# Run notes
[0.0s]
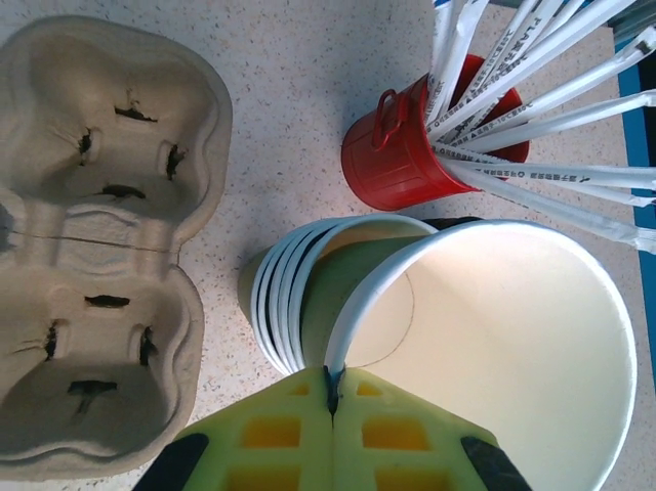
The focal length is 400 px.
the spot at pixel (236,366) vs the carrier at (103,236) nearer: the carrier at (103,236)
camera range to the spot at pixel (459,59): 8.4 in
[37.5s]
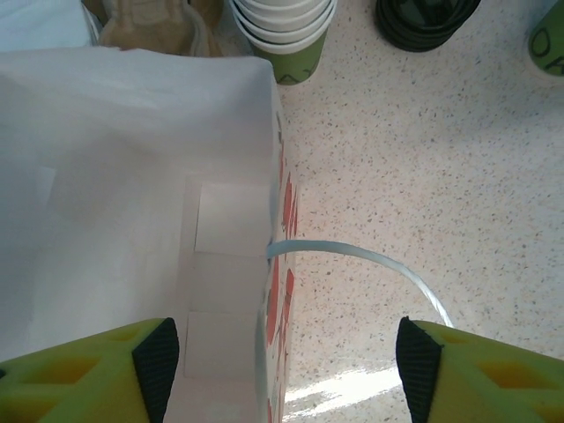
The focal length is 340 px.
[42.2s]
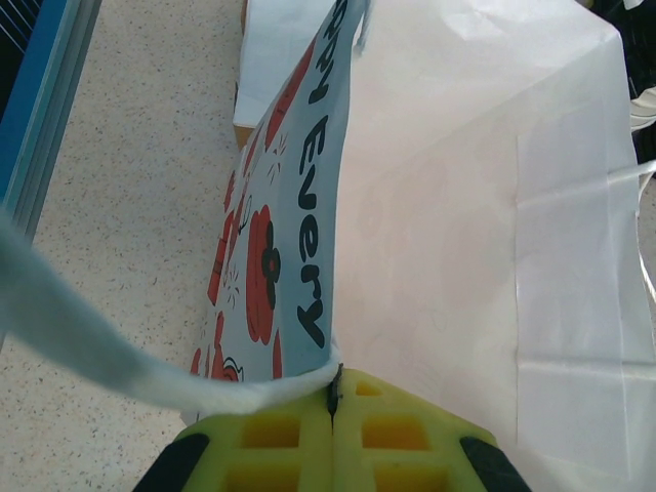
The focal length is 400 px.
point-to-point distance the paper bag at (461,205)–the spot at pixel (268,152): 5.1 in
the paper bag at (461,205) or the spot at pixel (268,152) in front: the spot at pixel (268,152)
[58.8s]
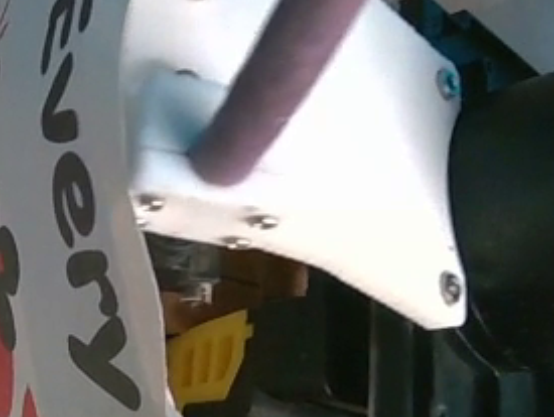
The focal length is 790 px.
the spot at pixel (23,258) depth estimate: 4.4 in
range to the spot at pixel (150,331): 3.4 in
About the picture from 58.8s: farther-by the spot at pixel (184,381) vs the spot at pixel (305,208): 2.9 in
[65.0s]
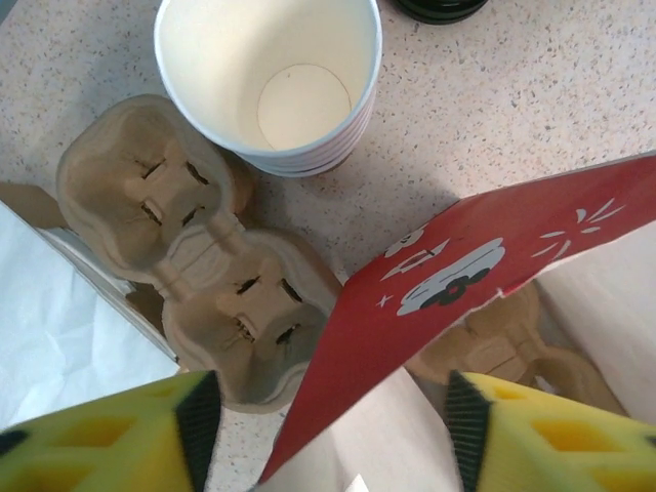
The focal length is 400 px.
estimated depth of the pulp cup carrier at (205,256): 9.7 in
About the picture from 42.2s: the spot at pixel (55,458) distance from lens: 13.8 in
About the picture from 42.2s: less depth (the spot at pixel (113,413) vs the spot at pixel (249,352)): the spot at pixel (249,352)
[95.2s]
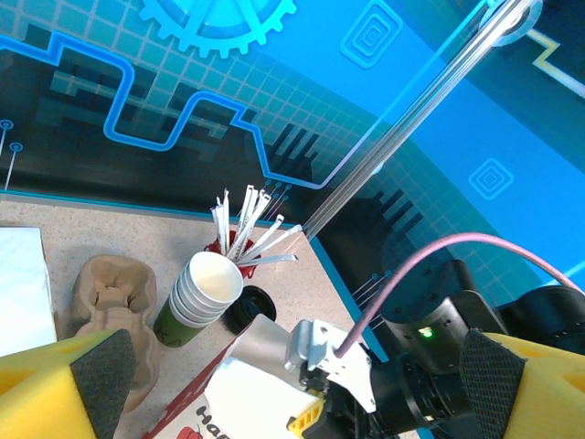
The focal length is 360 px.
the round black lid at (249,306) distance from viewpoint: 27.1 in
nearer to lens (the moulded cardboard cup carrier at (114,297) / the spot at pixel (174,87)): the moulded cardboard cup carrier at (114,297)
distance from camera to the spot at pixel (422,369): 11.1 in
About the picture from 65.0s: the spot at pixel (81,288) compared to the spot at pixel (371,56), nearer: the spot at pixel (371,56)
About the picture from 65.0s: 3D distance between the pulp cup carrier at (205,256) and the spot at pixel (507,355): 8.5 in
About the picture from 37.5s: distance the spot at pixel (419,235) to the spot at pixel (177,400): 12.2 in
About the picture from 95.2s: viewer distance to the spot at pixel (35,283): 18.5 in
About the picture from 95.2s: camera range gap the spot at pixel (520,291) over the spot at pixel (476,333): 25.8 in
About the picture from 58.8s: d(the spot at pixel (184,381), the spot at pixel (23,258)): 3.4 in
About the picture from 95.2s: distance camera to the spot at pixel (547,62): 29.1 in
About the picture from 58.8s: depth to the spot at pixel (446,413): 5.7 in
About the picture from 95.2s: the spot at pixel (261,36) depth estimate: 24.3 in
